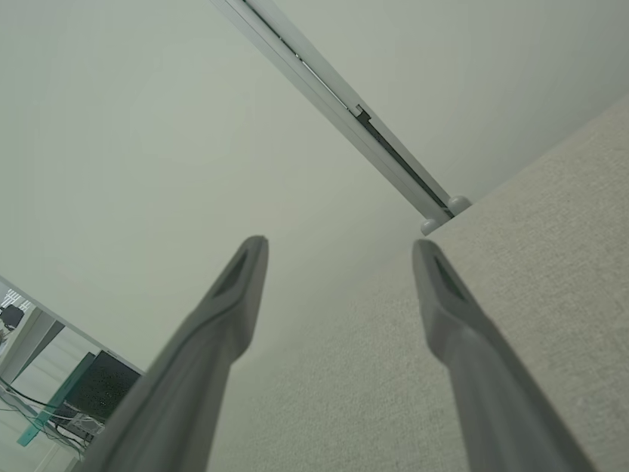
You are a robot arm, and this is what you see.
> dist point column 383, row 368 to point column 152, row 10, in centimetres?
~66.7 cm
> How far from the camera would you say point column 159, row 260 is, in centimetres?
I'd say 91.4 cm.
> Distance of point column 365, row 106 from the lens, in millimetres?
I'd say 644 mm.
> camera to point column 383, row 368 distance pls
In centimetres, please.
It's roughly 31.5 cm from the lens.
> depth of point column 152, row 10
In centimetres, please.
Point column 152, row 10 sits about 61.9 cm away.
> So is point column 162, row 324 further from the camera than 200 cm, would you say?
No
